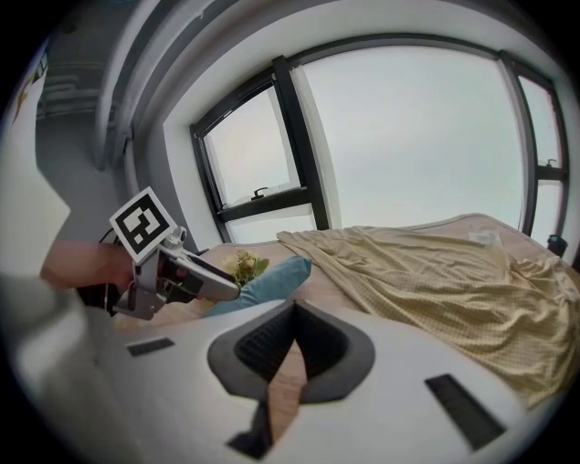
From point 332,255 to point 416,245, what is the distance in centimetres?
22.3

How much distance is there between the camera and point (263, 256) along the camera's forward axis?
0.51 meters

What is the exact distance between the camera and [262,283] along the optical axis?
23.0 cm

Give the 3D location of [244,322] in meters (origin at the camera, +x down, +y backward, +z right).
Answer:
(0.052, -0.069, -0.026)

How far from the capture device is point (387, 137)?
0.56 meters

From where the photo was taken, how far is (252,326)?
0.07 metres

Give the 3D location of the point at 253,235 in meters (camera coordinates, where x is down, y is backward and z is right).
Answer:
(0.027, -1.150, -0.310)

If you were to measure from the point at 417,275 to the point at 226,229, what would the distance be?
4.342 ft

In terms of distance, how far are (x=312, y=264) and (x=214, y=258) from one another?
52.2 centimetres

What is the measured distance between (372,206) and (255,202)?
0.79 meters

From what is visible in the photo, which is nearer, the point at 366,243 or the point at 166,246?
the point at 166,246

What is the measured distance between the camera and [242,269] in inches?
13.86

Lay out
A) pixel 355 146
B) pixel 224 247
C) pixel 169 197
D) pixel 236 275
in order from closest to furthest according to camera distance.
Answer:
pixel 236 275, pixel 355 146, pixel 224 247, pixel 169 197

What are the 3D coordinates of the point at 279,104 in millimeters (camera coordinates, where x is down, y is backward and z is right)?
(-742, -632, -61)

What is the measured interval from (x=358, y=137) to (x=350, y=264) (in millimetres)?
723

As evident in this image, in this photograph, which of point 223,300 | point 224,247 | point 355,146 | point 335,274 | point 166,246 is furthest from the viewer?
point 224,247

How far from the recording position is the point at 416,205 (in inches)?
24.07

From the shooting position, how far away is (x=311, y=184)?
0.74 metres

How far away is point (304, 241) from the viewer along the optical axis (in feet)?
1.62

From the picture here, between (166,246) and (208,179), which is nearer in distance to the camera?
(166,246)

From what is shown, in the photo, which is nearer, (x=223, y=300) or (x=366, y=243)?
(x=223, y=300)

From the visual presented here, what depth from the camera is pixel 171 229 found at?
0.13 metres

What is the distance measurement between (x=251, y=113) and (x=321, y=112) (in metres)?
0.50
